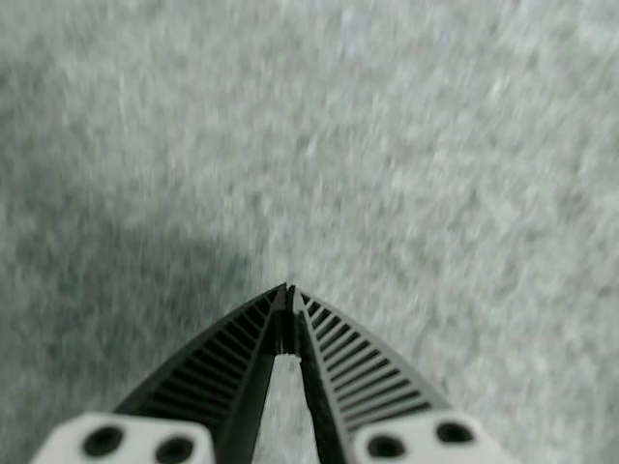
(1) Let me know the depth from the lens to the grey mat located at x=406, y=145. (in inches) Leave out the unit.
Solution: 5.9
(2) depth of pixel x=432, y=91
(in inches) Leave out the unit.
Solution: 6.0
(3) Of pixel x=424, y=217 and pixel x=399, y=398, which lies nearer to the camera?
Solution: pixel x=399, y=398
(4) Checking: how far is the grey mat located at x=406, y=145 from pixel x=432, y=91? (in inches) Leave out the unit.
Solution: 0.8
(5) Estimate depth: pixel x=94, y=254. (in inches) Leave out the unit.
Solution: 5.5
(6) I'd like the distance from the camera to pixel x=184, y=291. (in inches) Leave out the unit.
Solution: 5.5
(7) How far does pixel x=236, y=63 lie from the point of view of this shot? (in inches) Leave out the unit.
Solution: 5.9
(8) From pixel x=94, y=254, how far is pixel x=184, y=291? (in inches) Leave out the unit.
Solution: 1.2
